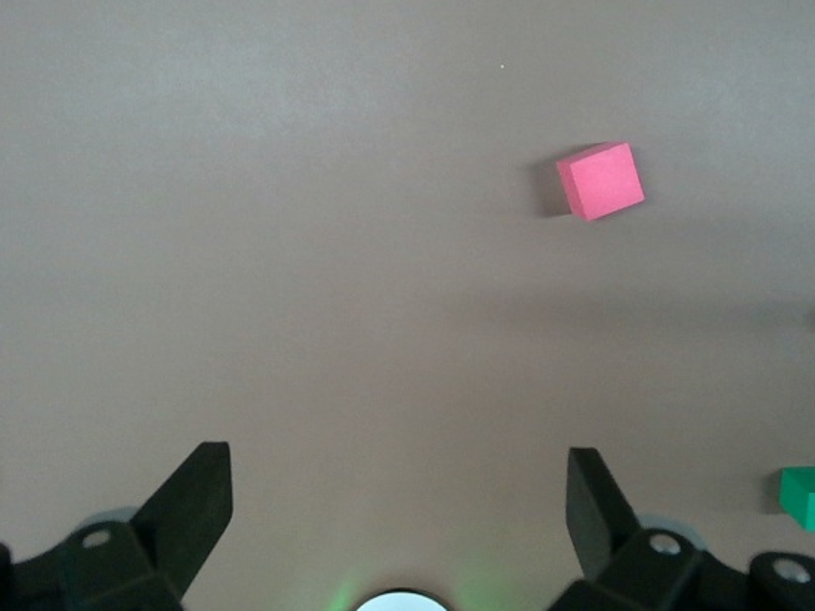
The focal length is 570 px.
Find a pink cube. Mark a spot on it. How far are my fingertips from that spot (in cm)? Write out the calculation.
Where the fingertips would meet: at (399, 479), depth ≈ 16.4 cm
Pink cube: at (600, 176), depth ≈ 54.9 cm
Ahead = object depth − fingertip depth = 54.9 − 16.4 = 38.5 cm
Right of the fingertips ≈ 16.8 cm
Down from the fingertips ≈ -14.6 cm
Straight-line distance = √(ahead² + right² + down²) = √(38.5² + 16.8² + (-14.6)²) = 44.5 cm
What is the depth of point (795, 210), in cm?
61.7
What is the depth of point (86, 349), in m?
0.647
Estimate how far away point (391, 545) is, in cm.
70.1
